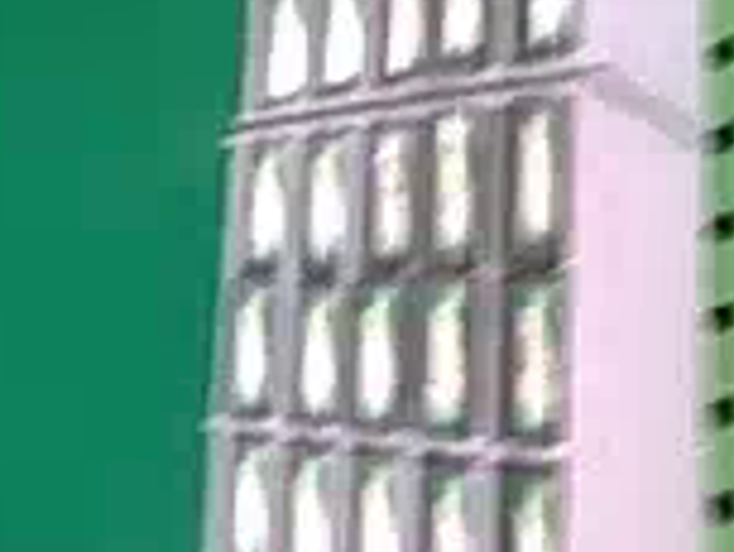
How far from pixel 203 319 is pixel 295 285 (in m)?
0.06

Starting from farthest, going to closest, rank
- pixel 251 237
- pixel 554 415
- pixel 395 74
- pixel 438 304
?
1. pixel 251 237
2. pixel 395 74
3. pixel 438 304
4. pixel 554 415

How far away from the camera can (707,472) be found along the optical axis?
0.56 m

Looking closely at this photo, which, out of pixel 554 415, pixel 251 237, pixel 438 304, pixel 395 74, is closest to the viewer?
pixel 554 415

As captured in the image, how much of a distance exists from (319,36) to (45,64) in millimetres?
151

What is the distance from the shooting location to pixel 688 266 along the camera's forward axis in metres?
0.55

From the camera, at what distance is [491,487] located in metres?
0.47

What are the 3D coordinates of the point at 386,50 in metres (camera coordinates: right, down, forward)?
(0.010, -0.118, 0.537)

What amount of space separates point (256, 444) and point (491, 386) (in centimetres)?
14.8

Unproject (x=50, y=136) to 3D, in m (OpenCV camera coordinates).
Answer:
(-0.156, -0.069, 0.502)

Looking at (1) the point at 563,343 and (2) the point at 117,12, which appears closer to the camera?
(1) the point at 563,343

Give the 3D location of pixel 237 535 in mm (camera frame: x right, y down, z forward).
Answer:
(-69, 136, 555)

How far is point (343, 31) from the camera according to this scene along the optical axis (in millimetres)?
558

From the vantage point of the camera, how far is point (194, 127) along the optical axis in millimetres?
575

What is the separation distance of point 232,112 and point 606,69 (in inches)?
8.79

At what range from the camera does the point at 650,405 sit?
1.673 ft

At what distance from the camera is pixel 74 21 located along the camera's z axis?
0.52 meters

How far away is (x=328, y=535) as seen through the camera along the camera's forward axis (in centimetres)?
51.8

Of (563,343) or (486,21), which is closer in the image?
(563,343)

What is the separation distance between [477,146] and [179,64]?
0.18m

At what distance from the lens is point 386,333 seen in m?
0.51
